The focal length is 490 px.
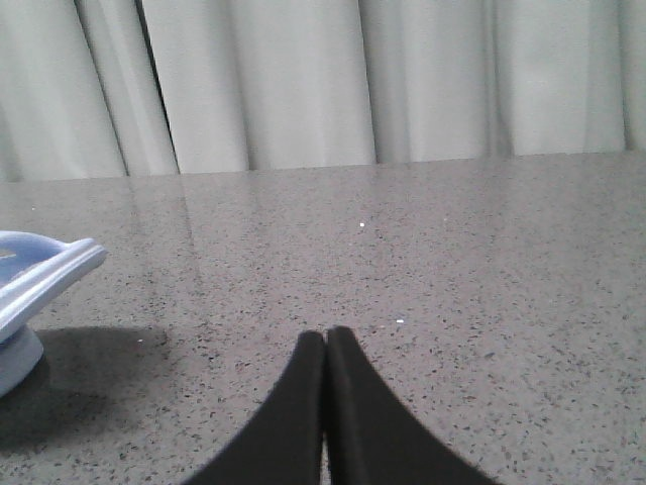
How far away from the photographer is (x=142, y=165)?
2.194 feet

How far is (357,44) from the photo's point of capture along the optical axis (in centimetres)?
57.5

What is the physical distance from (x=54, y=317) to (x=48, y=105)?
0.43 m

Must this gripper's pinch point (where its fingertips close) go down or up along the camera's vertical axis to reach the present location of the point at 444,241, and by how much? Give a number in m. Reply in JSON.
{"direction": "up", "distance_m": 0.024}

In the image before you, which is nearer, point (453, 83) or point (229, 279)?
point (229, 279)

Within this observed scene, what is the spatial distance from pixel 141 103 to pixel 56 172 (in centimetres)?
17.7

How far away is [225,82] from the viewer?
0.61m

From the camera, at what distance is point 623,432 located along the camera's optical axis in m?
0.20

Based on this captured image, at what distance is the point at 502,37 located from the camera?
56.9 cm

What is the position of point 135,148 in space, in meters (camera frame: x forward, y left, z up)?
(0.662, 0.254, 0.112)

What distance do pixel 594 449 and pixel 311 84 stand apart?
19.56 inches

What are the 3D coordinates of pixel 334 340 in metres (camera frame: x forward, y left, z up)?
(0.106, -0.002, -0.023)

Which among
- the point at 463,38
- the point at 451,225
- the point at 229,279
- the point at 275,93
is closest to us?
the point at 229,279

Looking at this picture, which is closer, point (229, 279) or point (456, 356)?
point (456, 356)

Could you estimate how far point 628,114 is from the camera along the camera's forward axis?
571mm

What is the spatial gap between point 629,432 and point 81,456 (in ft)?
0.76

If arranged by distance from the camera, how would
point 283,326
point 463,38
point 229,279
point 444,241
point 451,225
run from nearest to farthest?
point 283,326 < point 229,279 < point 444,241 < point 451,225 < point 463,38

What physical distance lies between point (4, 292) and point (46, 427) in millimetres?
83

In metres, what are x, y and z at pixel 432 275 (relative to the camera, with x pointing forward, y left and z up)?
(0.340, -0.073, -0.030)

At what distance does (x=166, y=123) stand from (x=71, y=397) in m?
0.46

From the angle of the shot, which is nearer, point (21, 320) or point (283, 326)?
point (21, 320)

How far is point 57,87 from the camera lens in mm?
636

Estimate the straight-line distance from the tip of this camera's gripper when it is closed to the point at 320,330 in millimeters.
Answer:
174

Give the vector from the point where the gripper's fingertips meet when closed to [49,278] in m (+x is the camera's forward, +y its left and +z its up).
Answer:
(0.083, 0.112, 0.013)

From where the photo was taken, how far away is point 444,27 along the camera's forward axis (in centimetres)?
55.5

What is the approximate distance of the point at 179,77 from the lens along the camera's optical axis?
605 millimetres

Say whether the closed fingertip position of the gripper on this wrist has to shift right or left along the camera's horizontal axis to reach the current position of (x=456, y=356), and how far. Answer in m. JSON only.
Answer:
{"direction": "right", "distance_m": 0.067}
